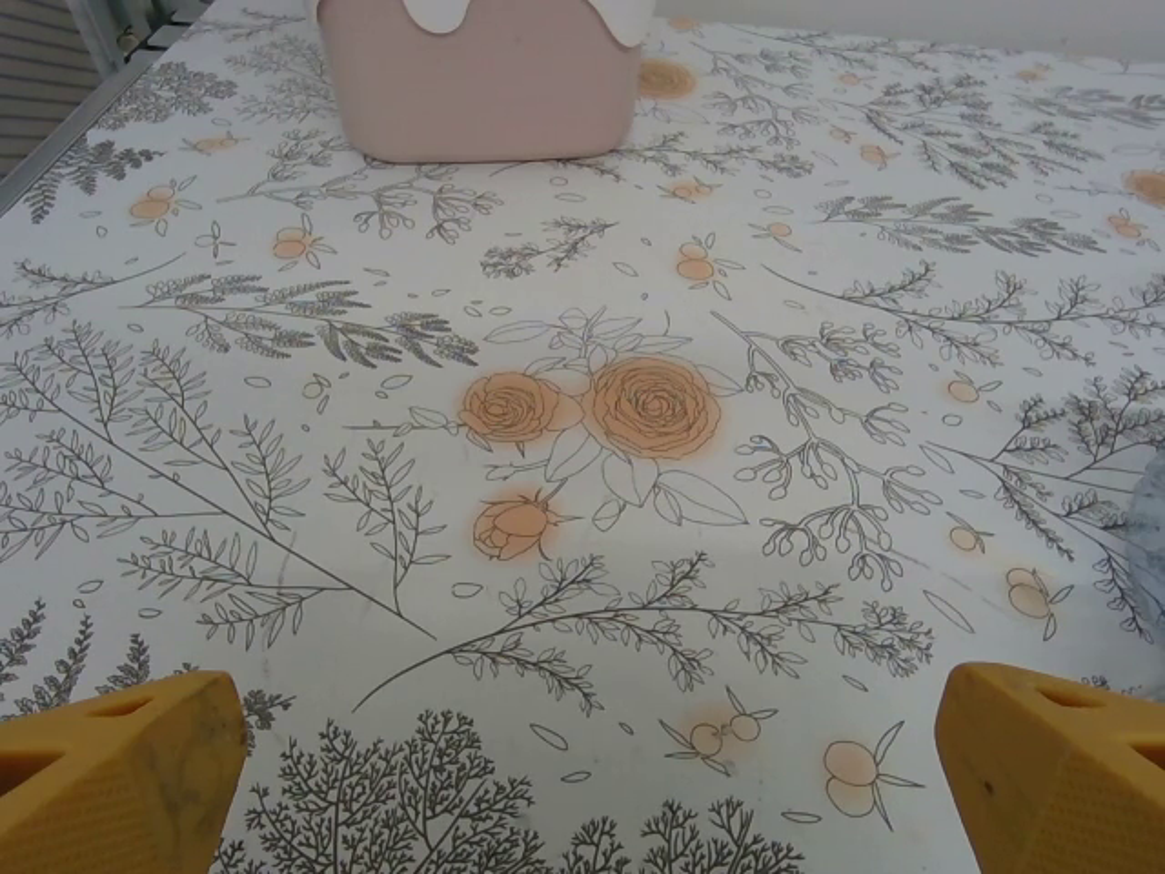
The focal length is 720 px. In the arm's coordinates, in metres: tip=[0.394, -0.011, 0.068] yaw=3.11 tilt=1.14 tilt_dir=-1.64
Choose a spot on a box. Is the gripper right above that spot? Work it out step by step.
Box: at (474, 82)
Where the gripper would land: (569, 813)
Offset right in the image ~ -0.036 m
Offset up in the image ~ 0.224 m
Image right, in the arm's axes = (cos(yaw), sin(yaw)) = (cos(3.11), sin(3.11)) = (-1.000, 0.032)
Image up, in the arm's axes = (-sin(yaw), cos(yaw)) = (-0.032, -1.000)
Move = offset right * image right + offset up * image up = -0.036 * (-1.000, 0.032) + 0.224 * (-0.032, -1.000) = (0.029, -0.225) m
New position = tip + move = (0.394, -0.011) + (0.029, -0.225) = (0.423, -0.236) m
Length of the move = sqrt(0.029**2 + (-0.225)**2) = 0.227 m
Lined up (within 0.02 m)? 0.227 >= 0.02, so no
